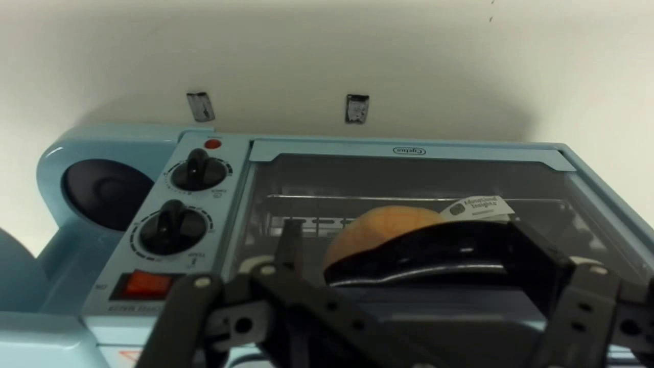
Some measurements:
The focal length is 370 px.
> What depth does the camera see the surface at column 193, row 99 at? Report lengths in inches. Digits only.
12.7
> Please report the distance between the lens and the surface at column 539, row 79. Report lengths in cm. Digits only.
31.1
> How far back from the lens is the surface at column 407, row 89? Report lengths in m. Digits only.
0.316
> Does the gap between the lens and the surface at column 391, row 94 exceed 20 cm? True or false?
True
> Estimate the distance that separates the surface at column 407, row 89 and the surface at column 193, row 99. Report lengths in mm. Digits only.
183
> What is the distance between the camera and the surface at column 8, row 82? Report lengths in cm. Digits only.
31.6
